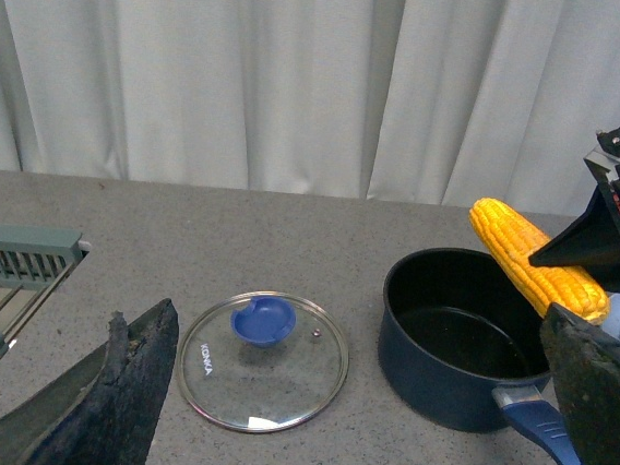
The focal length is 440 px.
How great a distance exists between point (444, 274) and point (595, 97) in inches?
14.77

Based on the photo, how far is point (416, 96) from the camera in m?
0.617

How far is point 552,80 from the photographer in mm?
607

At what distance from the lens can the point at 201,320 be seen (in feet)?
1.555

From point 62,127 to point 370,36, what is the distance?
497mm

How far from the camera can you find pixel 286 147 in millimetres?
696

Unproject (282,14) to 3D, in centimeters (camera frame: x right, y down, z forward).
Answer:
(-3.7, -29.4, 58.9)

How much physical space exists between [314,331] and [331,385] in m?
0.069

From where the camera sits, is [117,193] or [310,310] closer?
[310,310]

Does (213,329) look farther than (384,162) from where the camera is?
No

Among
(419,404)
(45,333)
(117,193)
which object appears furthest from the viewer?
(117,193)

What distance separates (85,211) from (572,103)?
735 mm

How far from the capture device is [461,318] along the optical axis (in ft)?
1.615

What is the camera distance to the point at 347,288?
0.538m

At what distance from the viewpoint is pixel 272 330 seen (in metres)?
0.413

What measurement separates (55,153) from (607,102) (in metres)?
0.857

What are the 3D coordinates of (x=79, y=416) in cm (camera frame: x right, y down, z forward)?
(-3.4, 2.7, 6.5)

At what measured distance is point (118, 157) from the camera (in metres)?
0.737

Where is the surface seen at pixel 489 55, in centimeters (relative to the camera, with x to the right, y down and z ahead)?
(24.3, -24.0, 58.5)

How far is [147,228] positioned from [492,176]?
0.533 meters

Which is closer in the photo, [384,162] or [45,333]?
[45,333]

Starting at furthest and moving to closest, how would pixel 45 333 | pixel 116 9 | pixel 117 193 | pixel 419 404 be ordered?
pixel 117 193, pixel 116 9, pixel 45 333, pixel 419 404

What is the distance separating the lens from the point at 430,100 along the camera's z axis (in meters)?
0.629
